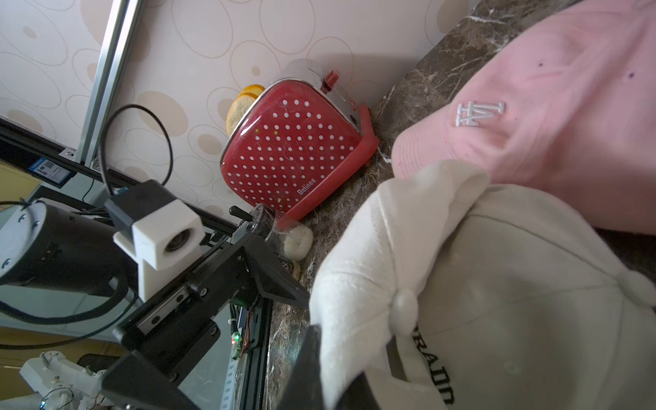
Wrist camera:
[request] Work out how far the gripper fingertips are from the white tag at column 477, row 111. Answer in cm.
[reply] Roughly 23.3 centimeters
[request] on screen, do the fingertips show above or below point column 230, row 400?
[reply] Above
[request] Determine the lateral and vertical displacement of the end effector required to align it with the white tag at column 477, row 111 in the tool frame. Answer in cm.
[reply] Right by 14.2 centimeters and up by 6.3 centimeters
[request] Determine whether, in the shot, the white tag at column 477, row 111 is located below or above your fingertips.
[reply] Above
